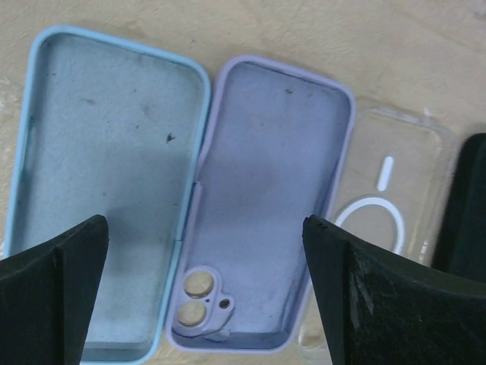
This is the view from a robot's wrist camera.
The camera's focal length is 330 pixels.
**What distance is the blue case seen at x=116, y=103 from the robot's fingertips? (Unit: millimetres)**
About 66 mm

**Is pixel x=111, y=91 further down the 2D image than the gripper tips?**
No

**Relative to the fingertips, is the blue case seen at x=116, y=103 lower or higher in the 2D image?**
Higher

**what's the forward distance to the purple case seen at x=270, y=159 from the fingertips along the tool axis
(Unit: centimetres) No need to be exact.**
About 4 cm

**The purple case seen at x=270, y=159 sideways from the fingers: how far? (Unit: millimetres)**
Right by 34 mm

